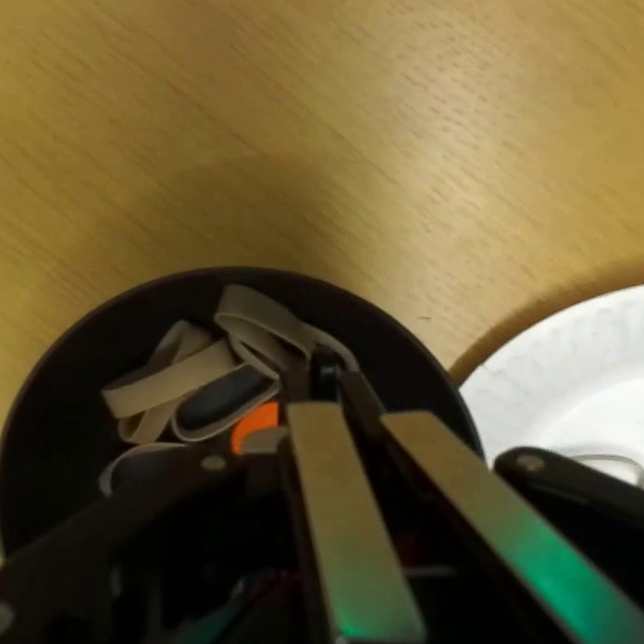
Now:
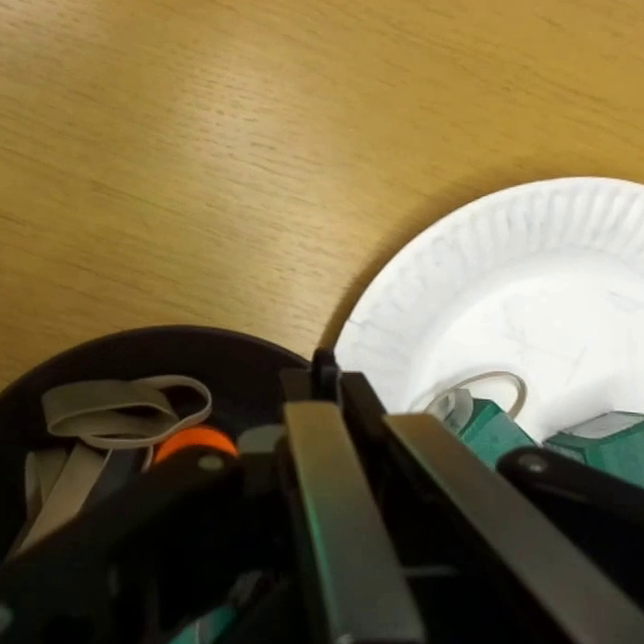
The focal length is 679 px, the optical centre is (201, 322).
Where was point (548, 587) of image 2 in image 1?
on the gripper
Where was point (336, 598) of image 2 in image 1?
on the gripper
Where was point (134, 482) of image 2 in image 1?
on the gripper
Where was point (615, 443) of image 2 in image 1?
out of view
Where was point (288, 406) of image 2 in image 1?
on the gripper
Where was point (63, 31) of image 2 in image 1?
out of view
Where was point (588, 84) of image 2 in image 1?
out of view
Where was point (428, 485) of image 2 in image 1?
on the gripper
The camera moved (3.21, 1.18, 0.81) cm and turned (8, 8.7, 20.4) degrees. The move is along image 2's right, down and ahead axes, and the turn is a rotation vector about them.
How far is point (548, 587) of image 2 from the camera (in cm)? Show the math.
In image 1: it moves with the camera, so can't triangulate
Depth by eye ≈ 8.1 cm
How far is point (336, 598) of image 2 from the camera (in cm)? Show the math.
In image 1: it moves with the camera, so can't triangulate
Depth by eye ≈ 7.8 cm
